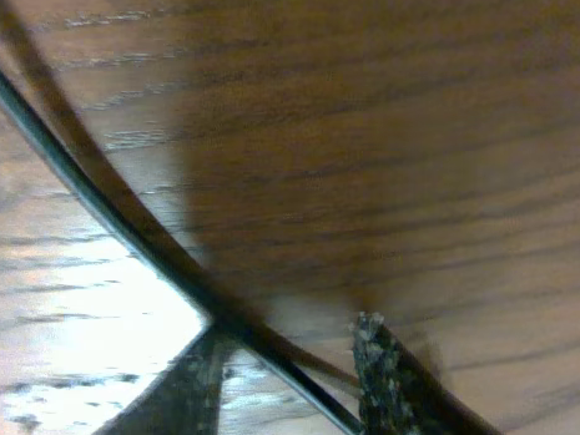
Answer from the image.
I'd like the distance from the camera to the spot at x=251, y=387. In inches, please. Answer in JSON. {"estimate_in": 4.1}
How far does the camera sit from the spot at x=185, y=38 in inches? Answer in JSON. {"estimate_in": 2.8}
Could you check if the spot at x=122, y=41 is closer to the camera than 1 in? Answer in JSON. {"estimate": false}
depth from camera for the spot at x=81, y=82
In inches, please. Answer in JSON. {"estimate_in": 2.9}
